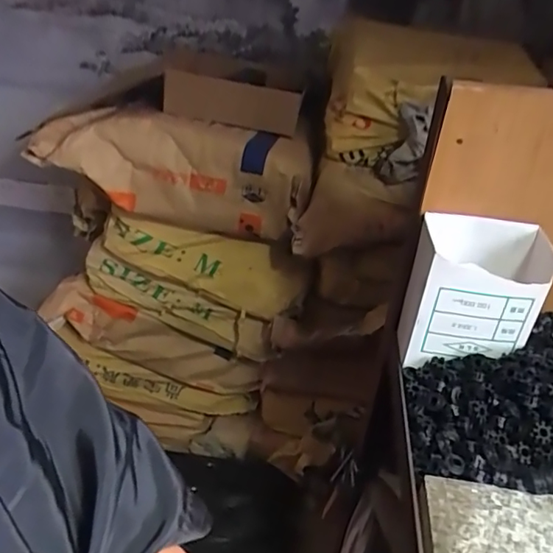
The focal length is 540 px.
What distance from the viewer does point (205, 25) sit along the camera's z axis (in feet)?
4.757

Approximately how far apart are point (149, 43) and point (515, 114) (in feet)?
3.984

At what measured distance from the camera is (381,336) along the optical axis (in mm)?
1145

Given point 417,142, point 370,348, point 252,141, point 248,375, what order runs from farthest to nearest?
point 248,375
point 370,348
point 252,141
point 417,142

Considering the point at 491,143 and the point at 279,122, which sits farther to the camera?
the point at 279,122

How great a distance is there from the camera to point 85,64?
152.9cm

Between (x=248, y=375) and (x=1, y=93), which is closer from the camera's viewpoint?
(x=248, y=375)

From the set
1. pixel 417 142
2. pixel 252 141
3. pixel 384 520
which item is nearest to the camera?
pixel 384 520

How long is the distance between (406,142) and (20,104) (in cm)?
126.2

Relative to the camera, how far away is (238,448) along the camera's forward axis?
1372mm

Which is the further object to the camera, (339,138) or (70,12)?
(70,12)

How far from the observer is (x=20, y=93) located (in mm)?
1633

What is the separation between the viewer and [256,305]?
1.148 metres

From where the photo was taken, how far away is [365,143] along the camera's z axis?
1037mm

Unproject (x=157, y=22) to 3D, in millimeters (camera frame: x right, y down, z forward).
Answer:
(-316, -673, 1439)

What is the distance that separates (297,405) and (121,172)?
69.6cm

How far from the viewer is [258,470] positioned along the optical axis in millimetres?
1337

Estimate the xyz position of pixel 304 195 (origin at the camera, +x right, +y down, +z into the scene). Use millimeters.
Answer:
(55, -159, 1056)

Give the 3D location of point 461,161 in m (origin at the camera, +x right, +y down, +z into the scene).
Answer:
(0.184, -0.114, 0.537)

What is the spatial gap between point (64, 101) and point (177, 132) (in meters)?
0.756

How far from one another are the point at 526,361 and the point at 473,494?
0.481 feet

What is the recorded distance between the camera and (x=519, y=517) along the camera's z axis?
1.363 ft

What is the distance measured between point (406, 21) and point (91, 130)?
77.9cm
